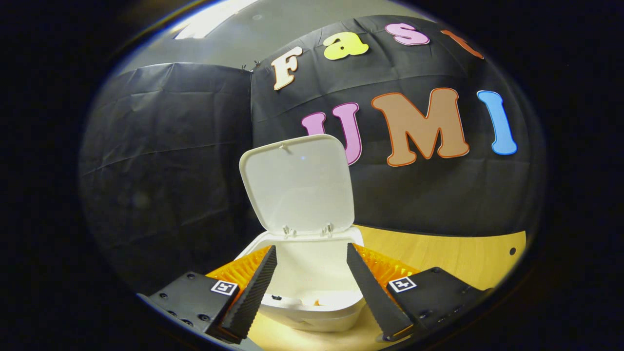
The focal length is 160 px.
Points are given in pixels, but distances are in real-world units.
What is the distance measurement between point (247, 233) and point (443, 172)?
1325mm

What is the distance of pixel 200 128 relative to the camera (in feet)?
2.96

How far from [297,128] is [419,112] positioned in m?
0.60

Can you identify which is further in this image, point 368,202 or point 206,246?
point 206,246

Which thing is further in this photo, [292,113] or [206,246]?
[206,246]

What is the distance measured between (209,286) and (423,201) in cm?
66.8

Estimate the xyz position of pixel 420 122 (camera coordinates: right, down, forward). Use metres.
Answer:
(0.392, -0.276, 0.417)

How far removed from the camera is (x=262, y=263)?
11.2cm

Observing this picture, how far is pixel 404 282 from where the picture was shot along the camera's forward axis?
2.59 inches

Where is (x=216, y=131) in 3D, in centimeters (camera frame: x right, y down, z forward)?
(-67.2, -49.1, 94.6)

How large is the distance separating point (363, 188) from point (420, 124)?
0.39 metres

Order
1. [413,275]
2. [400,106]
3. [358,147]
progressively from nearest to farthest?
[413,275], [400,106], [358,147]

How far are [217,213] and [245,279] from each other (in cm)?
126.2

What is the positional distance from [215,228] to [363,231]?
111.1 cm

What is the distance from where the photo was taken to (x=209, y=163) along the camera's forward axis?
3.359 feet

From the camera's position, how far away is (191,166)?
3.047ft

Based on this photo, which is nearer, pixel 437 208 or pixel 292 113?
pixel 437 208

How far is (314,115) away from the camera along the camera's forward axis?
0.69m

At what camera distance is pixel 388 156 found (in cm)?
55.3

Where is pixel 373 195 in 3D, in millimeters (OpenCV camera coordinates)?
(271, 19, 651)

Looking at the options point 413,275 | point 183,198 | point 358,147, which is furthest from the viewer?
point 183,198

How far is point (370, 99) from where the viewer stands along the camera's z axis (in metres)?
0.51

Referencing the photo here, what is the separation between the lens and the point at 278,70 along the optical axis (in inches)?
27.47
